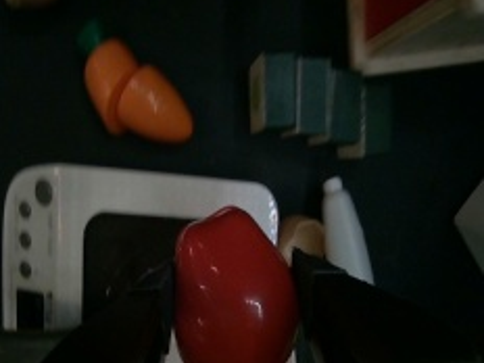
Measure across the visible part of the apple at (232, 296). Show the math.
Physical size ≈ 4.5 cm
Opposite edges: (176, 296), (295, 296)
Apparent size = 295 - 176 = 119 px
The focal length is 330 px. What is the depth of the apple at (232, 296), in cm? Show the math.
Depth = focal length * physical size / apparent size = 330 * 4.5 / 119 = 12.5 cm
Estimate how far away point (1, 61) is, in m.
0.20
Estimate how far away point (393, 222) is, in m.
0.26
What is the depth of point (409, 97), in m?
0.26
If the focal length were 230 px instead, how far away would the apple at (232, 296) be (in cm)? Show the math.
Depth = focal length * physical size / apparent size = 230 * 4.5 / 119 = 8.7 cm
